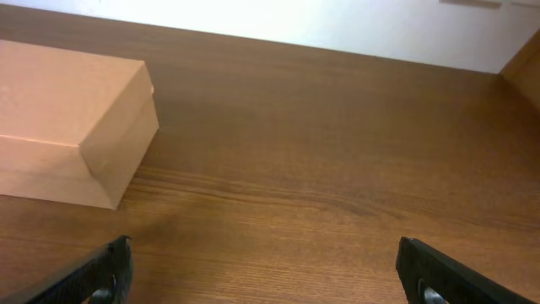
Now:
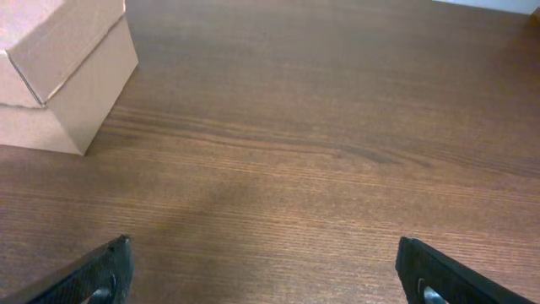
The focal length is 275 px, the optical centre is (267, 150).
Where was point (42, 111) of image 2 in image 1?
[92, 180]
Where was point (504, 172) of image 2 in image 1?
[467, 222]
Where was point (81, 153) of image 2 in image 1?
[113, 207]
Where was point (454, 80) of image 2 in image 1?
[427, 137]
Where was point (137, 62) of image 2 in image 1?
[158, 127]
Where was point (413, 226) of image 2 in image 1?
[386, 271]
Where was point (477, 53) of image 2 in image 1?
[449, 111]
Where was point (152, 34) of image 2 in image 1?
[170, 100]
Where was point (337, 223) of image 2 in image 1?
[321, 268]
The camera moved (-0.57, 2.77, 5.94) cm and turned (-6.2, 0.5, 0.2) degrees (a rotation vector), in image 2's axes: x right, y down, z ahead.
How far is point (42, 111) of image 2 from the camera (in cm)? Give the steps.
Match in image 1: (92, 180)
Lens distortion: small
Corrected for the turn = (92, 180) rotated by (6.2, -0.5, -0.2) degrees = (90, 151)
Parallax in x = 90 − 42 = 48 px
Pixels from centre = 90 − 267 = -177 px
Depth = (focal length × move right − pixels from centre × move ahead) ÷ parallax = (275 × (-0.57) − (-177) × 5.94) ÷ 48 = (-156.75 − (-1051.38)) ÷ 48 = 894.63 ÷ 48 = 18.6 cm
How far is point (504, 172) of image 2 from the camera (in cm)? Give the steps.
Match in image 1: (467, 222)
Lens distortion: small
Corrected for the turn = (467, 222) rotated by (6.2, -0.5, -0.2) degrees = (459, 190)
Parallax in x = 459 − 504 = -45 px
Pixels from centre = 459 − 267 = 192 px
Depth = (focal length × move right − pixels from centre × move ahead) ÷ parallax = (275 × (-0.57) − 192 × 5.94) ÷ (-45) = (-156.75 − 1140.48) ÷ (-45) = -1297.23 ÷ (-45) = 28.8 cm
